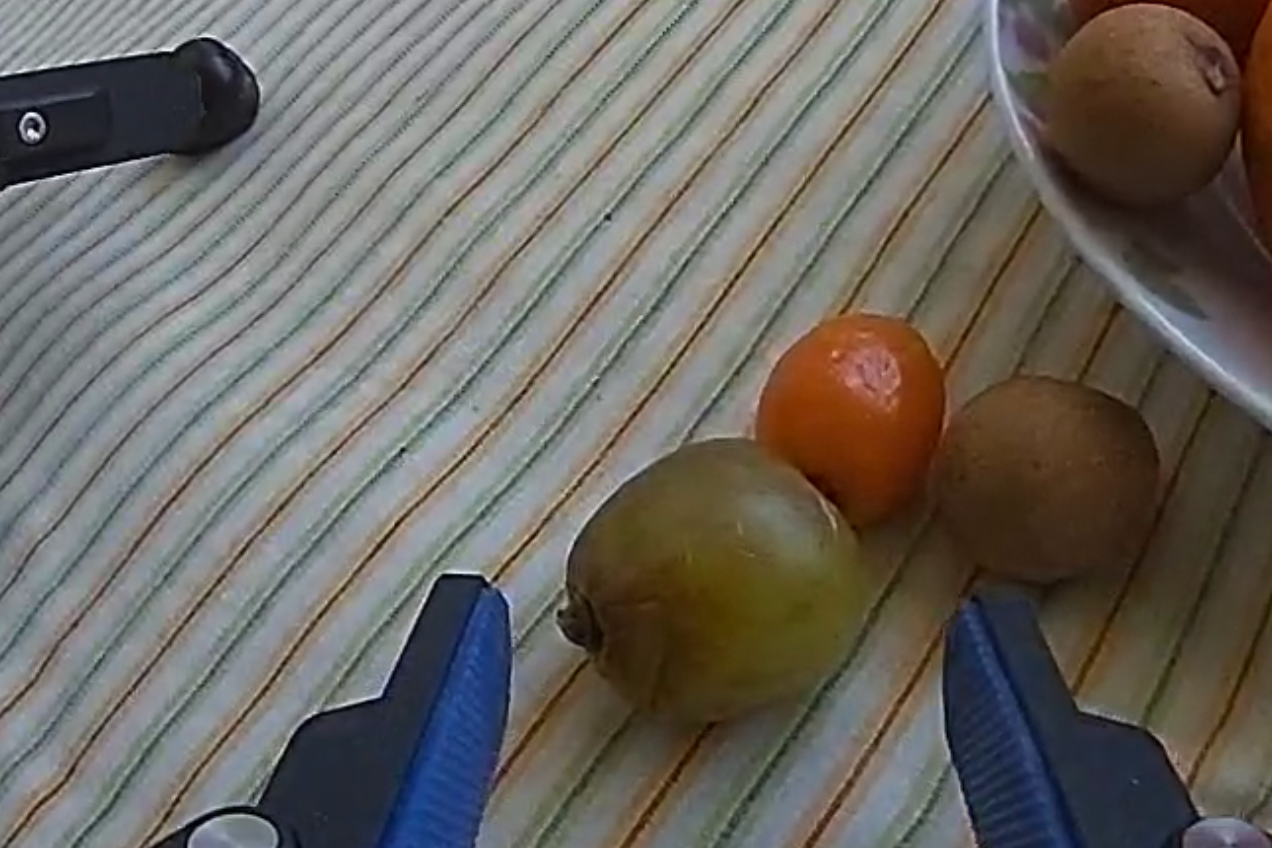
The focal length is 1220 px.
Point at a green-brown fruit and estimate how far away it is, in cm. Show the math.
Position in the image: (710, 588)
Edges: (616, 489), (814, 687)
Span in pixels = √((814 − 616)² + (687 − 489)²) = 280 px
Physical span ≈ 3.2 cm
Depth = focal length × physical span ÷ span in pixels = 1220 × 3.2 ÷ 280 = 13.9 cm
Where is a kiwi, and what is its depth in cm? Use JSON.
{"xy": [1138, 89], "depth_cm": 13.4}
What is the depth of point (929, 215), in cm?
19.1
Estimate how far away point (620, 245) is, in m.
0.199
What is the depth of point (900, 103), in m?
0.208
